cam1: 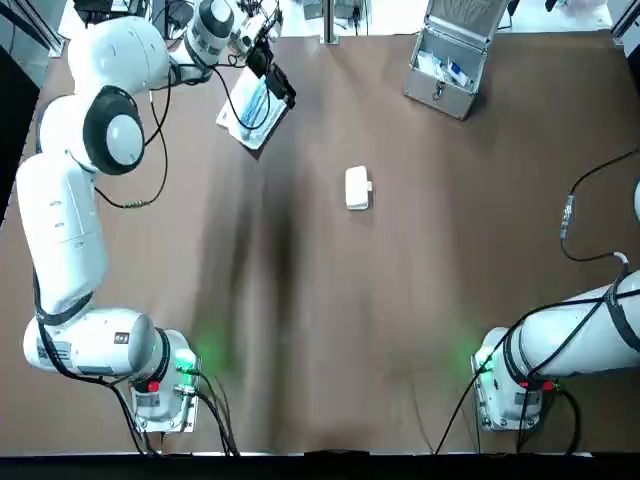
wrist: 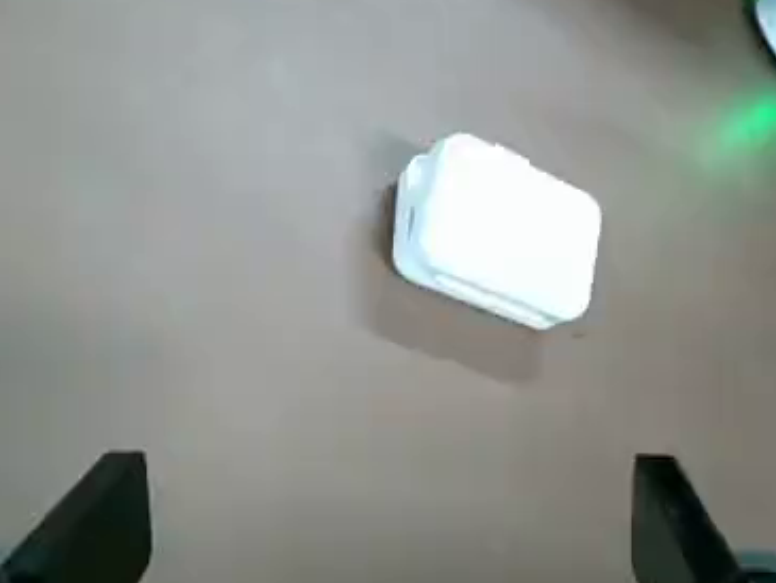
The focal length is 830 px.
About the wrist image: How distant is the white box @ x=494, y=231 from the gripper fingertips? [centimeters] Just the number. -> 26.5
